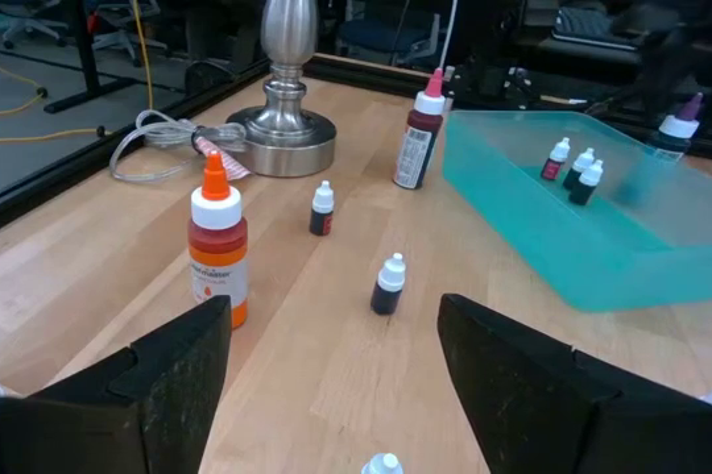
Q: A cursor meant for the tiny bottle at pixel (325, 195) was placed on the orange-topped bottle at pixel (215, 224) by mistake. Which direction, as seen in this photo, corrects it: right or left?
A: Right
Q: To push the teal tray at pixel (623, 250) off the farther of the photo's left and right edges, which side of it do I poke, left or right?
A: Right
Q: If the image were rotated 180 degrees, which side of the tiny bottle at pixel (325, 195) would the orange-topped bottle at pixel (215, 224) be on, right or left?
A: Right
Q: Scanning this photo from bottom to top, which of the pink-topped bottle at pixel (426, 113) or the tiny bottle at pixel (325, 195) do you reach last?
A: The pink-topped bottle
